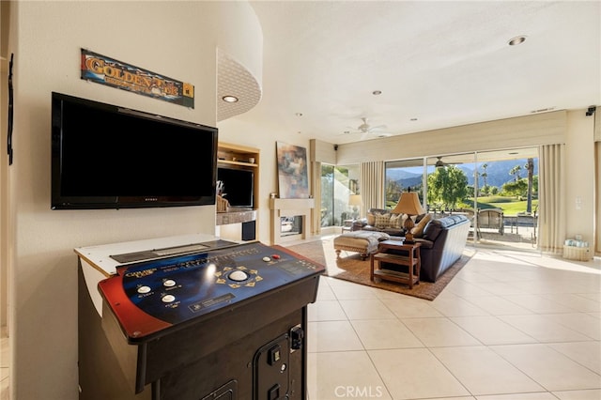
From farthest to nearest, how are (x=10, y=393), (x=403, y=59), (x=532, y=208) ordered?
(x=532, y=208) → (x=403, y=59) → (x=10, y=393)

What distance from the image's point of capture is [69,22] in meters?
1.09

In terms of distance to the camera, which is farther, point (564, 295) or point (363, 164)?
point (363, 164)

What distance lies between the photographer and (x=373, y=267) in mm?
3621

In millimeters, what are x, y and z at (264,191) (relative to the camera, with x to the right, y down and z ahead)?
(-882, -218, 6113)

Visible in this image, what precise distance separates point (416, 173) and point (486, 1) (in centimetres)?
524

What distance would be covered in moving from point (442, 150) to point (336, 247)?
3898 millimetres

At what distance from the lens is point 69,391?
44.4 inches

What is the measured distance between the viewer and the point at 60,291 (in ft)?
3.60

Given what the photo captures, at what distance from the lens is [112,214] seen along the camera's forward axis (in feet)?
4.05

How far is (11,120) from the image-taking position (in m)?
1.23

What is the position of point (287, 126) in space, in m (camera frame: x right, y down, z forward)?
(-0.31, -1.79, 6.07)

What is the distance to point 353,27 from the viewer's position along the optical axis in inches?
98.0

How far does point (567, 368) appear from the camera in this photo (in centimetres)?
181

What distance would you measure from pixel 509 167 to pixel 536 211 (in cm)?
110

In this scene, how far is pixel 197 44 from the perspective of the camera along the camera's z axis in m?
1.53

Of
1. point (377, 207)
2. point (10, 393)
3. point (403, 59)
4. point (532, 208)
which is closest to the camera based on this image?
point (10, 393)

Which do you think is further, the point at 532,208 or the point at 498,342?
the point at 532,208

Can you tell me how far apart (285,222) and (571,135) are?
6377mm

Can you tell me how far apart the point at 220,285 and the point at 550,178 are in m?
6.95

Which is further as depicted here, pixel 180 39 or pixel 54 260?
pixel 180 39

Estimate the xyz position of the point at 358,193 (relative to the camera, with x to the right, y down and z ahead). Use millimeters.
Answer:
(1872, -198, 8125)

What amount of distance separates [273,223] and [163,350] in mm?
5560
